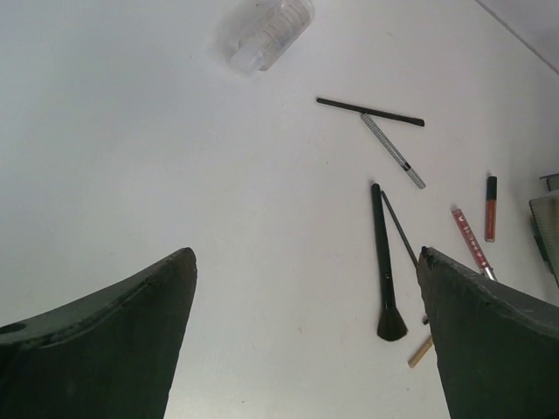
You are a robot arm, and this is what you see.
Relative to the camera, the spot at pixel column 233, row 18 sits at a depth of 415 mm.
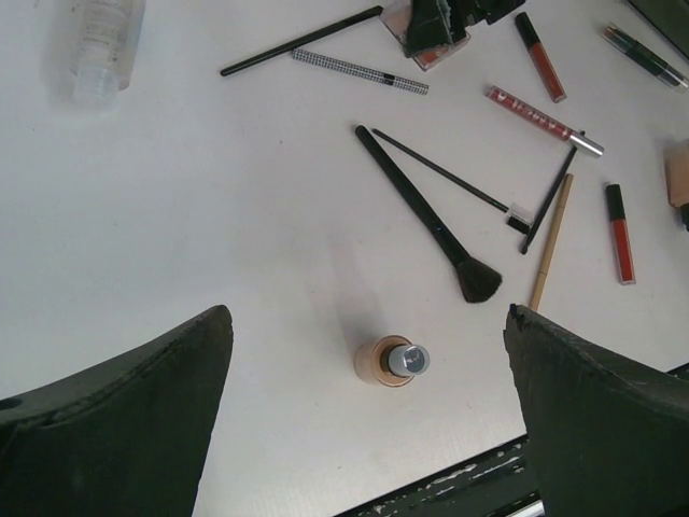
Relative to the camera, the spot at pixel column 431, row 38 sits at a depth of 413 mm.
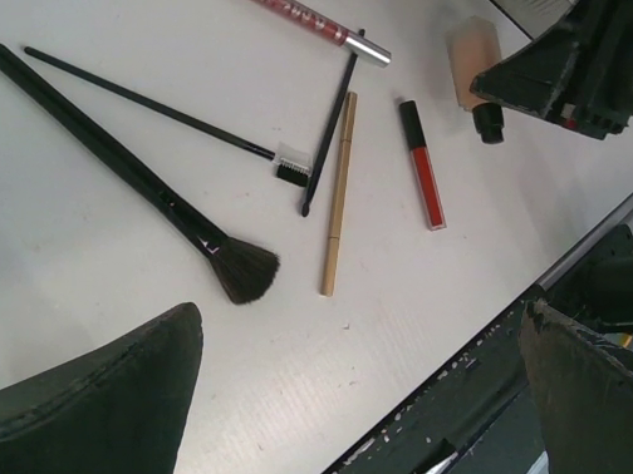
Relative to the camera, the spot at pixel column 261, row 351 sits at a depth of 336 mm.
